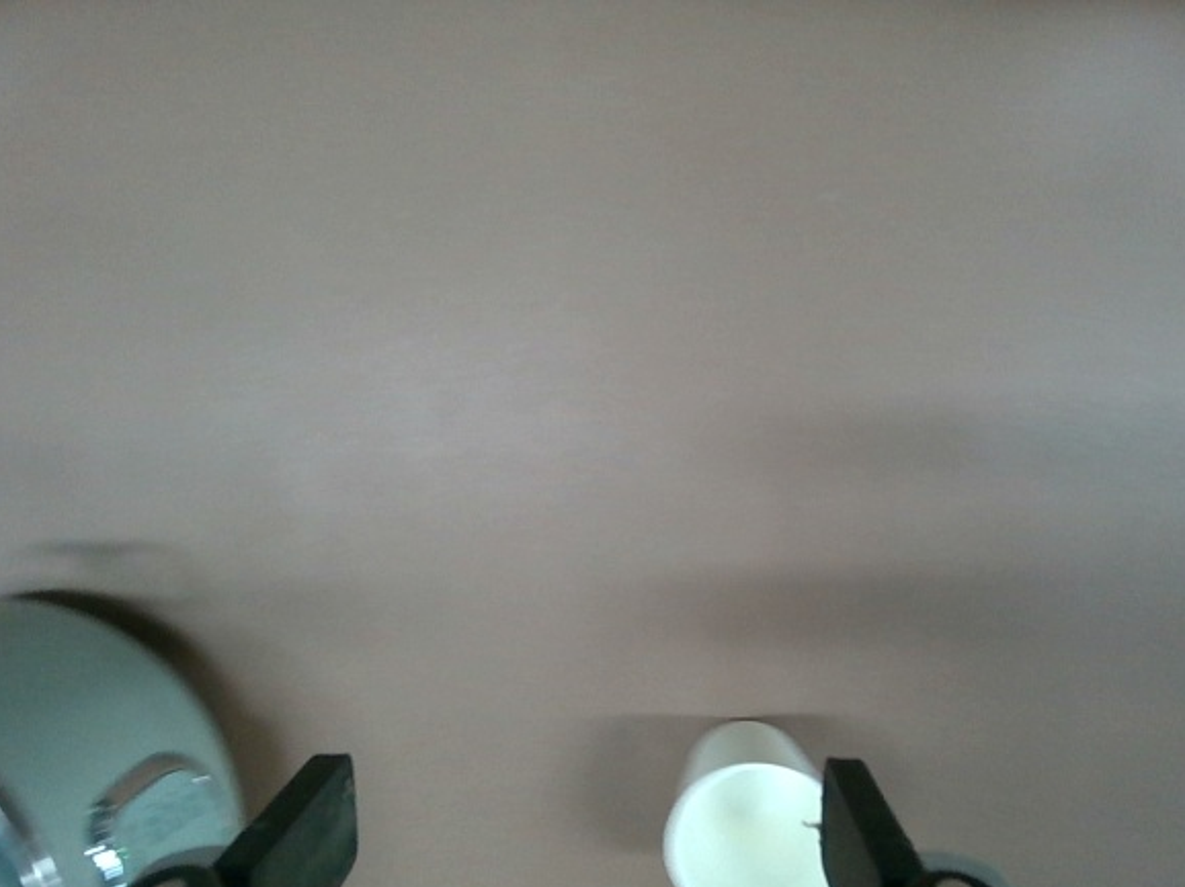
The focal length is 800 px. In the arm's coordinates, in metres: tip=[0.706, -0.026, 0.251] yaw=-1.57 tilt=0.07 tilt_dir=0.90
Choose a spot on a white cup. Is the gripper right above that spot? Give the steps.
White cup: pixel (743, 855)
Spot straight below the gripper: (646, 597)
Error right in the image: about 0.043 m
Error up in the image: about -0.100 m
Image right, in the arm's axes = (cos(yaw), sin(yaw)) = (cos(-1.57), sin(-1.57)) = (0.001, -1.000)
Image up, in the arm's axes = (-sin(yaw), cos(yaw)) = (1.000, 0.001)
Move = error right * image right + error up * image up = 0.043 * (0.001, -1.000) + (-0.100) * (1.000, 0.001) = (-0.100, -0.043) m
Target = tip + move = (0.706, -0.026) + (-0.100, -0.043) = (0.606, -0.069) m
Distance to move = sqrt((-0.100)^2 + (-0.043)^2) = 0.109 m
Lined up (within 0.02 m)? 0.109 >= 0.02, so no
